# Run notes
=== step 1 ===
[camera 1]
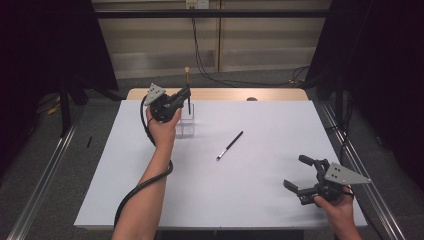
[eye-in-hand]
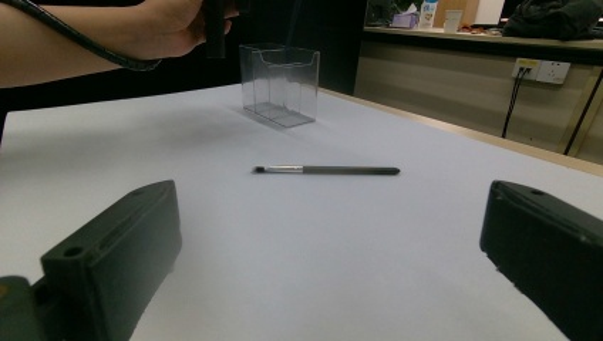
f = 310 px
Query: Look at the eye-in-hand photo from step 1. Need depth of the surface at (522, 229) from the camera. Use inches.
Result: 3in
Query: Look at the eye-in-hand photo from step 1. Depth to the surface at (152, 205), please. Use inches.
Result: 3in
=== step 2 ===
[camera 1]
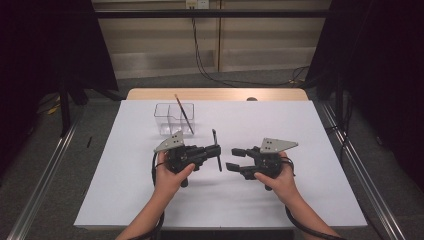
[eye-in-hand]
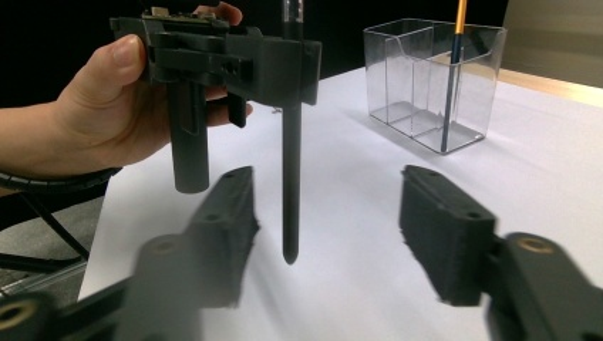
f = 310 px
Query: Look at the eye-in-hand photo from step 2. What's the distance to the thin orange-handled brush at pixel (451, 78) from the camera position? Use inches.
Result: 10in
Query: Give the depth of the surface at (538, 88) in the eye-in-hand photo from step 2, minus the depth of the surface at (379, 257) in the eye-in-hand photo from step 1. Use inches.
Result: 7in
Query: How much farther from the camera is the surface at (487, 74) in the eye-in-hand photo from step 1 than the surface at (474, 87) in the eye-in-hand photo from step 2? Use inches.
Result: 42in
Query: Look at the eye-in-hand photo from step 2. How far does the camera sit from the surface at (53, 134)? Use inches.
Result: 8in
